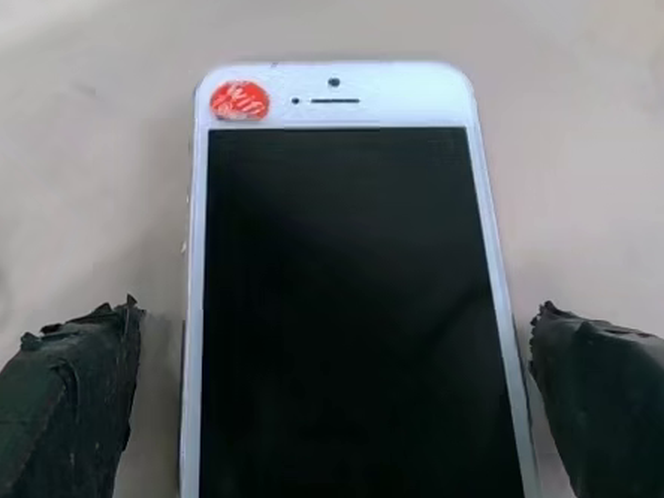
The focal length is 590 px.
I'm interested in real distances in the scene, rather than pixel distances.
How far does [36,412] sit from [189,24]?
10.6cm

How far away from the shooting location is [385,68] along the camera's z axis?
0.13 meters

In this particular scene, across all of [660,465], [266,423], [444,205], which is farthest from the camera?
[444,205]

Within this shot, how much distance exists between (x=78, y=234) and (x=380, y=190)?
0.06 metres

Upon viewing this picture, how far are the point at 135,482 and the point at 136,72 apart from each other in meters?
0.09

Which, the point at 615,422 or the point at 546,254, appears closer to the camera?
the point at 615,422

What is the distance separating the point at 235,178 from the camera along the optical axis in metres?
0.11

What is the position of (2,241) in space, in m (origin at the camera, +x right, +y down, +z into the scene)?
(-0.064, -0.002, 0.109)

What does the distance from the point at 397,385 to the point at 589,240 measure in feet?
0.18

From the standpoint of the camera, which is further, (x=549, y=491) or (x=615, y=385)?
(x=549, y=491)

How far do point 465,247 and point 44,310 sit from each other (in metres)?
0.08

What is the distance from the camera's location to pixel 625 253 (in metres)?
0.12

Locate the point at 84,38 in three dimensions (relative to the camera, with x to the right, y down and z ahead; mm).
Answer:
(-57, -49, 135)

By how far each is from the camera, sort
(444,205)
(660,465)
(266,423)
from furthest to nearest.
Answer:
(444,205), (266,423), (660,465)

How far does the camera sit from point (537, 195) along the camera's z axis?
129 millimetres

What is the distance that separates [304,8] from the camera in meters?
0.15

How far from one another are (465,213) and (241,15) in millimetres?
73

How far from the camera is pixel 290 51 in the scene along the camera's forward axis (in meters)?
0.14

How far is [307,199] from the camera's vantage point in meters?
0.11

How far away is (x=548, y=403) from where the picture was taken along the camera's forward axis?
0.10 metres

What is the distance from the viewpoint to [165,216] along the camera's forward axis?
0.12 metres

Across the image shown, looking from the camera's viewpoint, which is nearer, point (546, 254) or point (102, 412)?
point (102, 412)

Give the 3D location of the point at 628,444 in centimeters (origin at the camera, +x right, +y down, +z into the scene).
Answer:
(3.6, 2.4, 7.4)
